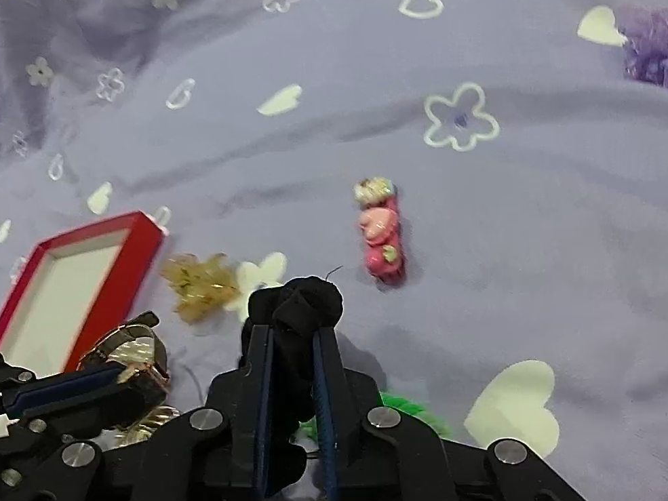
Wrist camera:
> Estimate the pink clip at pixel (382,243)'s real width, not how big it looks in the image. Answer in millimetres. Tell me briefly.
The physical width of the pink clip at pixel (382,243) comes out to 19 millimetres.
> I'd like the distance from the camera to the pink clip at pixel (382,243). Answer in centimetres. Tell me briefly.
The pink clip at pixel (382,243) has a depth from the camera of 18.7 centimetres.
